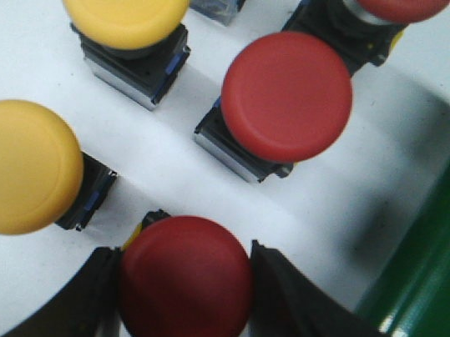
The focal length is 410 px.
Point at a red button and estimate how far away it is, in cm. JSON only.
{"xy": [287, 87], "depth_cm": 11.8}
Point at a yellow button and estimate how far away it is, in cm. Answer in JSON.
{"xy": [12, 160], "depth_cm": 11.3}
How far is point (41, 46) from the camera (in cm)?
19.2
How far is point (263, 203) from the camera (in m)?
0.19
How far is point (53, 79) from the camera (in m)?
0.19
